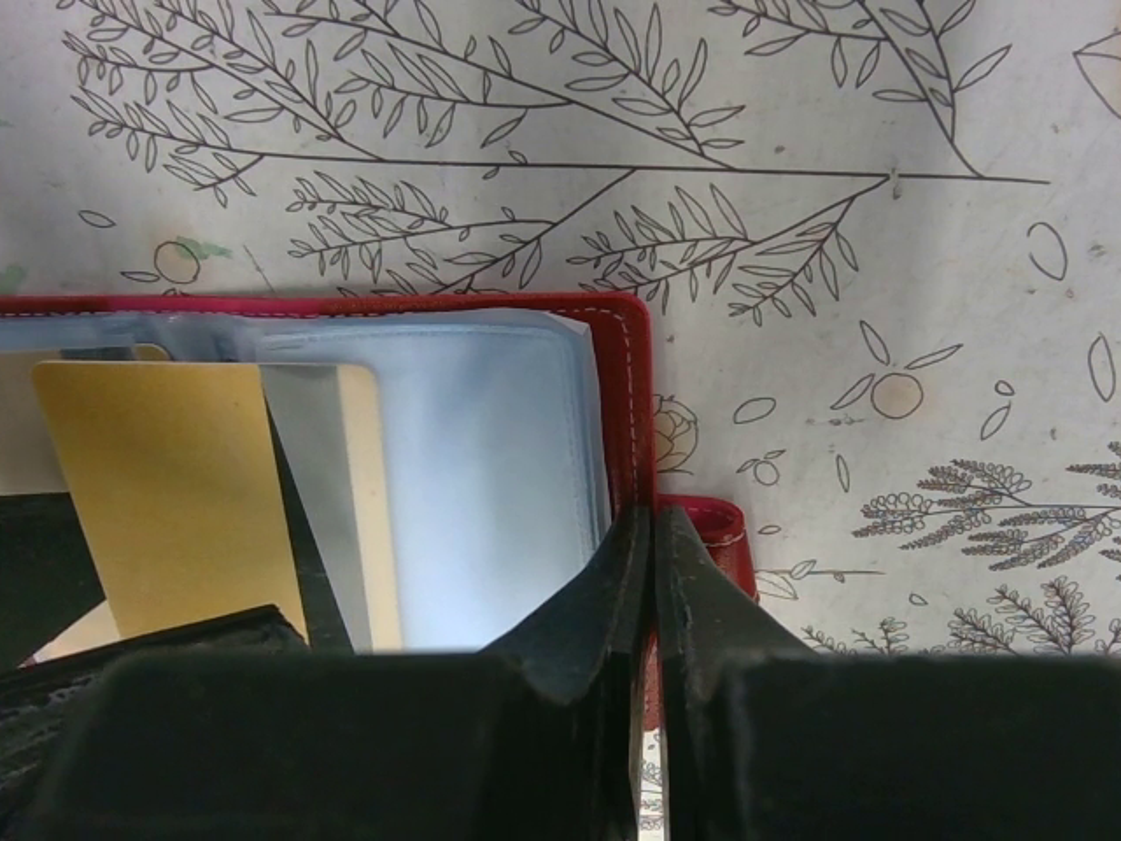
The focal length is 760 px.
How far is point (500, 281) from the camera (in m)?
0.13
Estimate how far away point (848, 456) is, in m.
0.14
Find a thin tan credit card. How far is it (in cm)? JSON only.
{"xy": [156, 424], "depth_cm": 13.4}
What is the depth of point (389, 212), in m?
0.13
